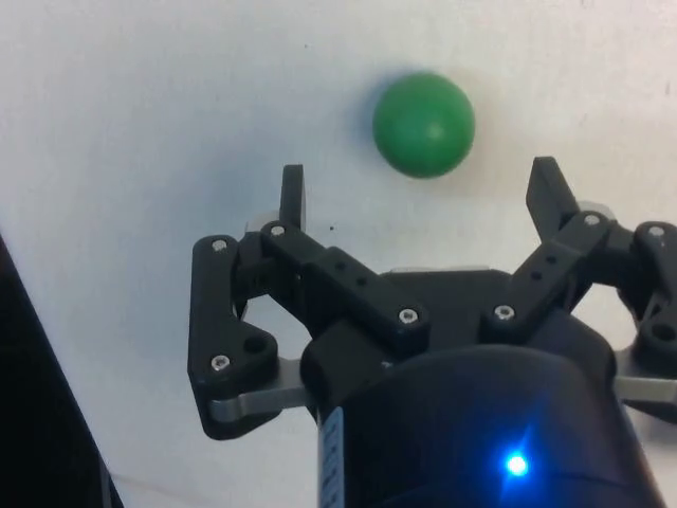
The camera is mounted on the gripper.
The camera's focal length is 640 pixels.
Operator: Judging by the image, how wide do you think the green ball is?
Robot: about 1.6 in
